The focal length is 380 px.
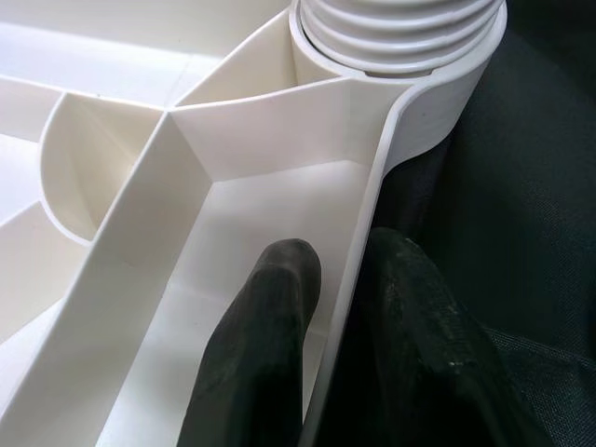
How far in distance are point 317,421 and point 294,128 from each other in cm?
7.8

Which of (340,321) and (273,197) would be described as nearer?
(340,321)

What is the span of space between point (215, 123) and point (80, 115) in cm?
4.7

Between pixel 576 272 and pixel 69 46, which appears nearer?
pixel 576 272

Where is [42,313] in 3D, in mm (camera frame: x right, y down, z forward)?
(-86, 31, 127)

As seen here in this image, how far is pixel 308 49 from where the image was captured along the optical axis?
0.10 meters

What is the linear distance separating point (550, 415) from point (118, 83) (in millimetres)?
204

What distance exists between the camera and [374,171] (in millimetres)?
82

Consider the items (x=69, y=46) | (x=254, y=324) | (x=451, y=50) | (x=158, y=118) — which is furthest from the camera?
(x=69, y=46)

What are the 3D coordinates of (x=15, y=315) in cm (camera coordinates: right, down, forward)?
(-9.0, 3.0, 12.1)

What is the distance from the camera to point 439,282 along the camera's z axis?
67mm

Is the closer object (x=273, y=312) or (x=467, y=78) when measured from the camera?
(x=273, y=312)

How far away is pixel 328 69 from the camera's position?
0.322 ft

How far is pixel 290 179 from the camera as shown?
0.14 m

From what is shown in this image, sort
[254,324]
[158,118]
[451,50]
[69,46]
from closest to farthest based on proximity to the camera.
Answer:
[254,324]
[451,50]
[158,118]
[69,46]

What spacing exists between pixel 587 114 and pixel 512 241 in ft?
0.18

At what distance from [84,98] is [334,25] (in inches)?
3.42

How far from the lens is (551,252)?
0.344 feet

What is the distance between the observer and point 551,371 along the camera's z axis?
0.299 feet

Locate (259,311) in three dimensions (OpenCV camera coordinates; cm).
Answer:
(-0.6, 1.5, 6.4)

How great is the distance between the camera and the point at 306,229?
5.05 inches

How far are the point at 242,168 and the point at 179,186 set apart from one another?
0.077ft

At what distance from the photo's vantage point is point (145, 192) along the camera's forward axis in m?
0.11
